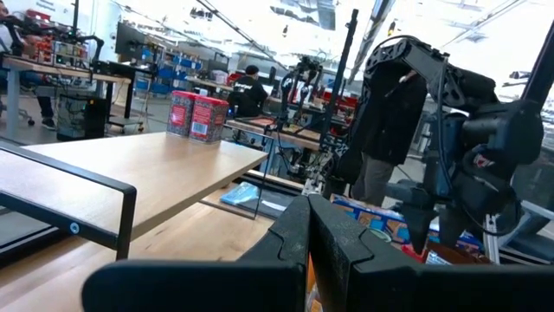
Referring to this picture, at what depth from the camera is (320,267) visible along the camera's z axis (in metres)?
0.086

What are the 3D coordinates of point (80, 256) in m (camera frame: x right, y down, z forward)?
(-0.265, 0.131, 0.371)

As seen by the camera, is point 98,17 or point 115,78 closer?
point 115,78

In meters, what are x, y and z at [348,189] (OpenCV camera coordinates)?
(0.191, 0.085, 0.771)

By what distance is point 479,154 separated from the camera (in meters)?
0.365

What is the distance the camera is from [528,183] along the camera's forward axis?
1771 mm

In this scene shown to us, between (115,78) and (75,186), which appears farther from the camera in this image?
(115,78)

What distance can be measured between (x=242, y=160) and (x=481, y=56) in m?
4.514

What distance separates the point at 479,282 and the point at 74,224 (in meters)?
0.237

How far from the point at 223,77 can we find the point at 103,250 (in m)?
4.255

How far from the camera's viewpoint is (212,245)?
471mm

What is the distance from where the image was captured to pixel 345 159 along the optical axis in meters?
0.723

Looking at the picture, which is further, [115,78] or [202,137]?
[115,78]

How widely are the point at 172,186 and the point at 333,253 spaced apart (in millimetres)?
258

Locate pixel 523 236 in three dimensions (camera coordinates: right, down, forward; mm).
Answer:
(1230, 391, 1393)

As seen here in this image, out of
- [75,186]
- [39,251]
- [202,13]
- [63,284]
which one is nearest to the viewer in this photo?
[75,186]

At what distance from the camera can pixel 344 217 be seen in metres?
0.081

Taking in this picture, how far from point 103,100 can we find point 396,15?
4054mm

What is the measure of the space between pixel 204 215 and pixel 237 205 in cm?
9.5

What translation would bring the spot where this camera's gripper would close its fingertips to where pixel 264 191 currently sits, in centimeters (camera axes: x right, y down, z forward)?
(-4.9, 7.2, 65.5)

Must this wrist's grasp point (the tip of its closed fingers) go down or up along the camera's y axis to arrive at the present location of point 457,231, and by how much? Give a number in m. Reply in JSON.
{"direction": "down", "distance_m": 0.092}

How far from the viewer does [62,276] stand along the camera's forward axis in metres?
0.331

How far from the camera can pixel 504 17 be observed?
3.546 meters

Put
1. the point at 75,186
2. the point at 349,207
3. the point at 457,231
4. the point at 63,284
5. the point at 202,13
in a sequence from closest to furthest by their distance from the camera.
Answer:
the point at 75,186 → the point at 63,284 → the point at 457,231 → the point at 349,207 → the point at 202,13

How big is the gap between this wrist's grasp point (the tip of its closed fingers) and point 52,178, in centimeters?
25.3

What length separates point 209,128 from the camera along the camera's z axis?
0.523m

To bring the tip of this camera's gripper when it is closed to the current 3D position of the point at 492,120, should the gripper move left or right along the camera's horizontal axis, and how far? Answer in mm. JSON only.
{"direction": "right", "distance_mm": 257}
